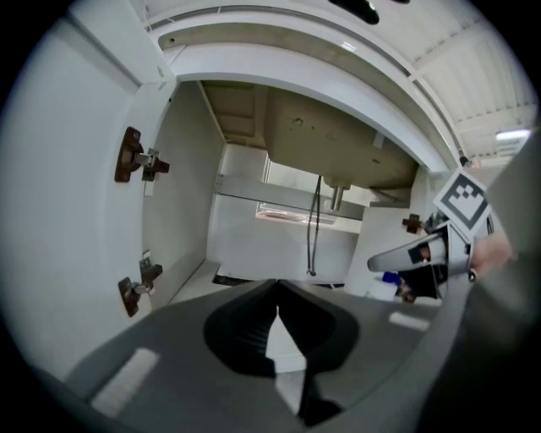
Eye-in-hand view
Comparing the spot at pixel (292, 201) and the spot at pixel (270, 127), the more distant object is the spot at pixel (292, 201).
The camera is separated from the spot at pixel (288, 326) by 82 millimetres.
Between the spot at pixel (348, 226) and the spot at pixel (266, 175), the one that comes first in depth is the spot at pixel (266, 175).
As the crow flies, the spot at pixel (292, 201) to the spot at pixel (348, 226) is 378 millimetres.
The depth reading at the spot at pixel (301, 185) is 600 millimetres.
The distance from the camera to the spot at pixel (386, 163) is 236 millimetres.
